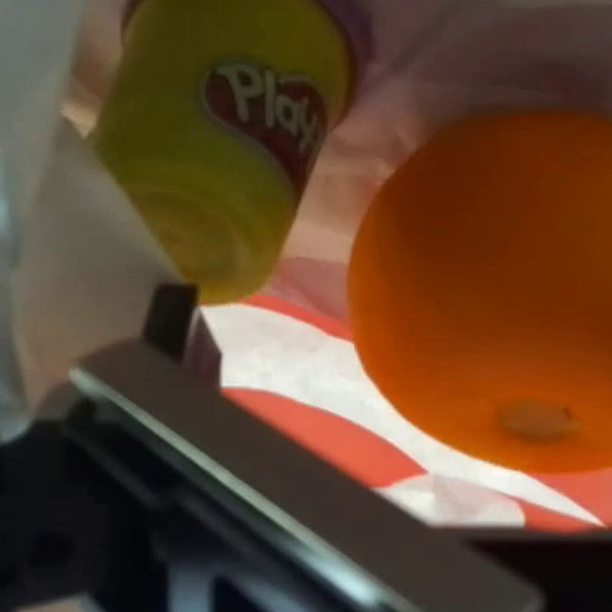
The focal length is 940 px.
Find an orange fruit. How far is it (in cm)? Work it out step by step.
Pixel: (534, 271)
Edge pixels: (491, 463), (591, 114)
Size in pixels = √((591 − 491)² + (463 − 114)²) = 363 px
Actual size ≈ 6.6 cm
Depth = focal length × actual size / size in pixels = 940 × 6.6 / 363 = 17.1 cm
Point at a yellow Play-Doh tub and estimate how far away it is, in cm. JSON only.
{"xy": [226, 125], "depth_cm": 15.4}
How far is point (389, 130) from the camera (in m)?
0.200
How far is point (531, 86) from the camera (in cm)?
18.3
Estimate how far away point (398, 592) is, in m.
0.075
